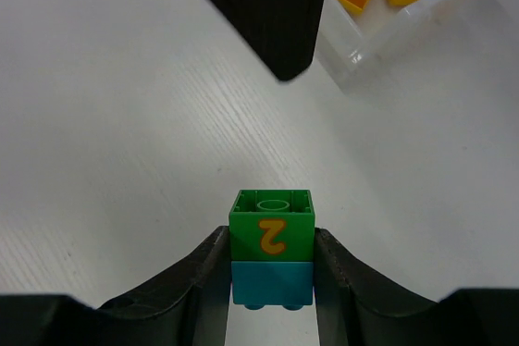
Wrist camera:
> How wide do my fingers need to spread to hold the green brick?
31 mm
